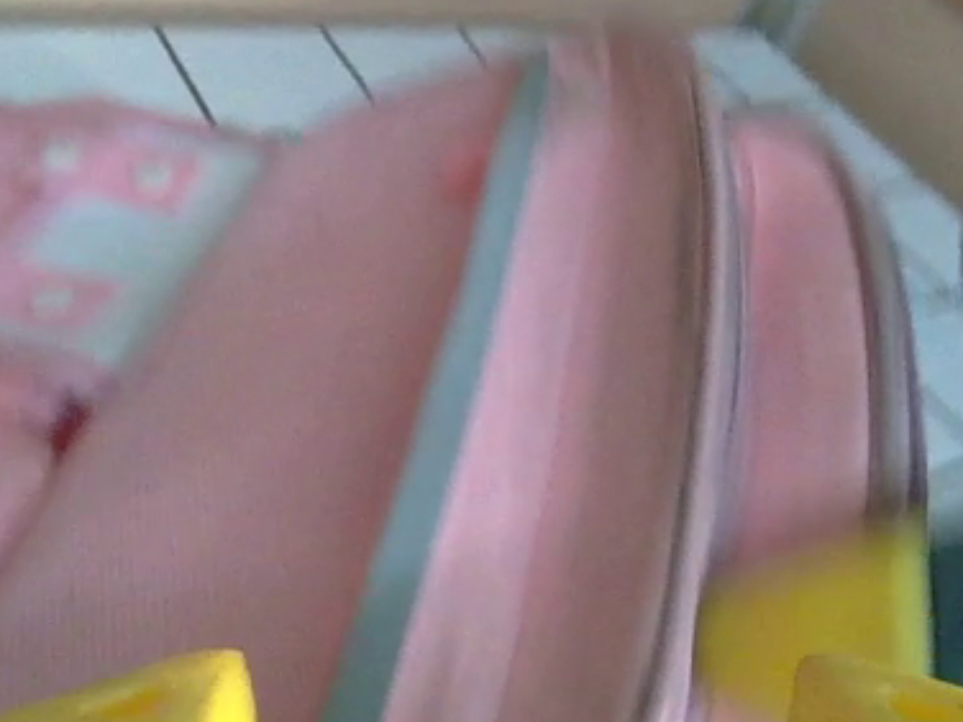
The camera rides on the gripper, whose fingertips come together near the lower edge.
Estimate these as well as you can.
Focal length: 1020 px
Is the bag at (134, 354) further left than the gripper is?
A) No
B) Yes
B) Yes
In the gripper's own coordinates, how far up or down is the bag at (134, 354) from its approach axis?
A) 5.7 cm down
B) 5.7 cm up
A) 5.7 cm down
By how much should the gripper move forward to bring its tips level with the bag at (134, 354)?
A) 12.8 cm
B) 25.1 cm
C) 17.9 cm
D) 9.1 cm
C) 17.9 cm
